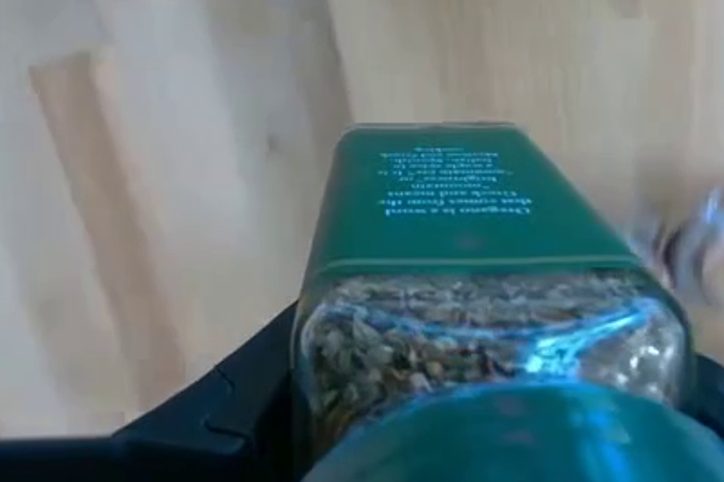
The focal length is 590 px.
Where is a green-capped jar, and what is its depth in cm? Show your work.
Location: (479, 289)
Endpoints: (302, 299), (627, 249)
Size in pixels = √((627 - 302)² + (299 - 249)²) = 329 px
True size ≈ 4.0 cm
Distance = focal length × true size / size in pixels = 590 × 4.0 / 329 = 7.2 cm
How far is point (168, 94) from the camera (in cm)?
30.2
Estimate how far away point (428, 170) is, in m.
0.098
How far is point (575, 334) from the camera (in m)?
0.063
